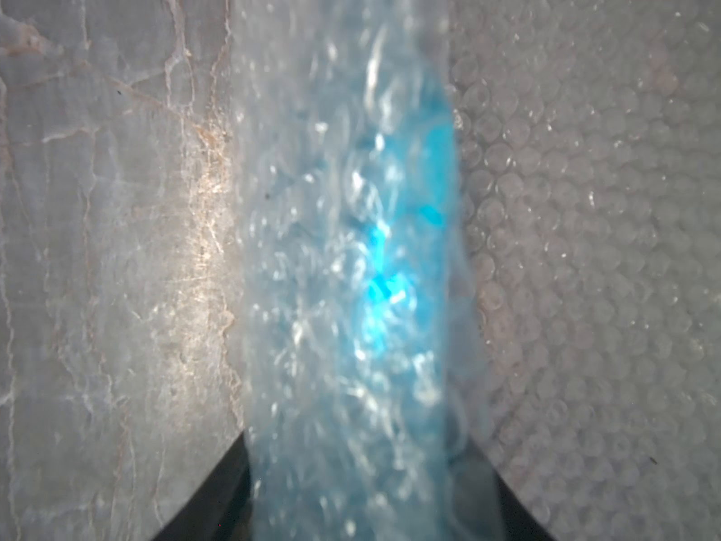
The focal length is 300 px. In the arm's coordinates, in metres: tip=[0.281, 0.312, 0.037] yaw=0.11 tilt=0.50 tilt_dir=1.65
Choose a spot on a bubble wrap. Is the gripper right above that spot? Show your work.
Bubble wrap: at (615, 102)
Spot straight below the gripper: (348, 406)
Gap right in the image ≈ 0.105 m
Gap up in the image ≈ 0.111 m
Image right, in the arm's axes = (cos(yaw), sin(yaw)) = (cos(0.11), sin(0.11)) = (0.994, 0.110)
Image up, in the arm's axes = (-sin(yaw), cos(yaw)) = (-0.110, 0.994)
Move = gap right × image right + gap up × image up = 0.105 × (0.994, 0.110) + 0.111 × (-0.110, 0.994) = (0.092, 0.122) m
New position = tip + move = (0.281, 0.312) + (0.092, 0.122) = (0.373, 0.434) m
Length of the move = √(0.092² + 0.122²) = 0.153 m
Lined up (within 0.02 m)? 0.153 ≥ 0.02, so no
